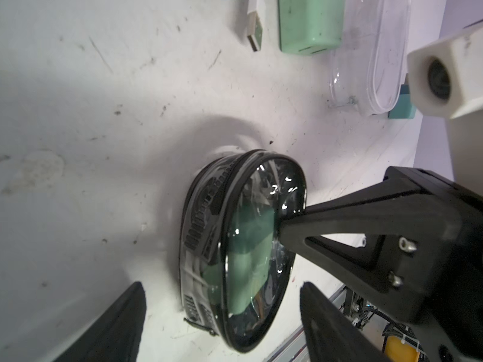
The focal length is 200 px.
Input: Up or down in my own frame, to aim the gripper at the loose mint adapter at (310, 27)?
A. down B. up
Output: B
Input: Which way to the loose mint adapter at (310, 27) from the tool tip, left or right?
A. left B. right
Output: B
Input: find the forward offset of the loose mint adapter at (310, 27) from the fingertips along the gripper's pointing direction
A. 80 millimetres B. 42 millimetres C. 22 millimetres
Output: A
